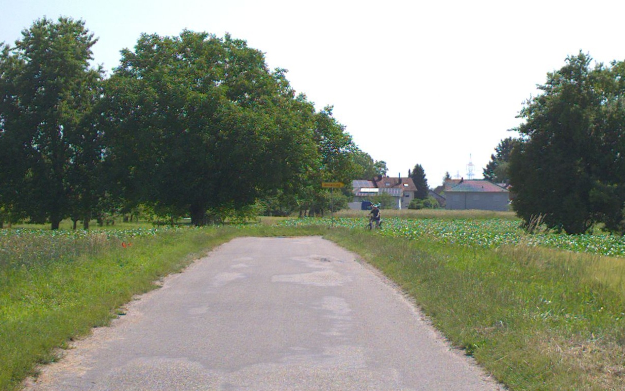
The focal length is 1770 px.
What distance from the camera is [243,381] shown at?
44.5 feet

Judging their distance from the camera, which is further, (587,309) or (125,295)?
(125,295)

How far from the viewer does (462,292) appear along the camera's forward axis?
2218 centimetres

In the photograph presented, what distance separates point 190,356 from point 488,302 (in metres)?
5.12

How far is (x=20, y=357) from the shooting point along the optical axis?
47.2 feet

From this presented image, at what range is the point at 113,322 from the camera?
19.6 metres

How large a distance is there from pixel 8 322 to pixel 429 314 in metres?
5.51

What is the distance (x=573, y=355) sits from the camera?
14.2m

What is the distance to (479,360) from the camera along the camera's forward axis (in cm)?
1552

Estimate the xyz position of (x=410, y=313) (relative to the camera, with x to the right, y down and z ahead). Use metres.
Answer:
(1.17, 1.41, 21.16)

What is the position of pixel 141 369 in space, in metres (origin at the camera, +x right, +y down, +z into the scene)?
(-1.43, 1.44, 14.76)

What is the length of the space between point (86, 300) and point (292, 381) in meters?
9.01

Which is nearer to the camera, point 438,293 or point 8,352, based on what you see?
point 8,352

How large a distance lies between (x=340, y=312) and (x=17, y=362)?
774 cm

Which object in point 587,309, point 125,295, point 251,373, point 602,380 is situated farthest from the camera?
point 125,295

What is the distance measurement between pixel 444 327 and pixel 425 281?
6.68 metres

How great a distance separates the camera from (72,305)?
21.2m

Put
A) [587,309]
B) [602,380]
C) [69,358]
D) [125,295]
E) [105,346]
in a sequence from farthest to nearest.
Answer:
[125,295], [587,309], [105,346], [69,358], [602,380]

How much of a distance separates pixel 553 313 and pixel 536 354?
225cm

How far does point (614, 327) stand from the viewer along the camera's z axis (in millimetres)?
16661

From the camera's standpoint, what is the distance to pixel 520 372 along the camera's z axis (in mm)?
13809

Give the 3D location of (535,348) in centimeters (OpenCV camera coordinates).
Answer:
(190, 130, 1504)

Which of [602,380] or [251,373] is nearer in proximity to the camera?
[602,380]
